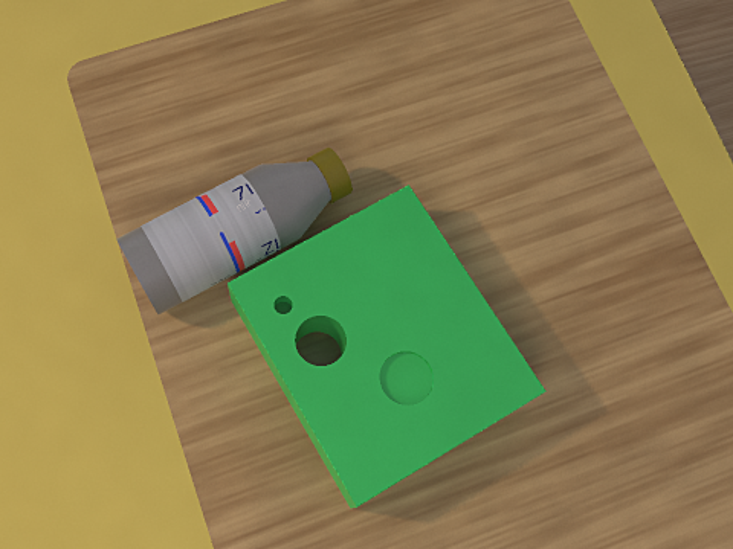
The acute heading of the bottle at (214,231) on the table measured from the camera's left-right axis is 32°.
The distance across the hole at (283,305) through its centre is 1.0 cm.
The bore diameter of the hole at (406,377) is 2.8 cm.
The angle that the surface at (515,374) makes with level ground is 0°.
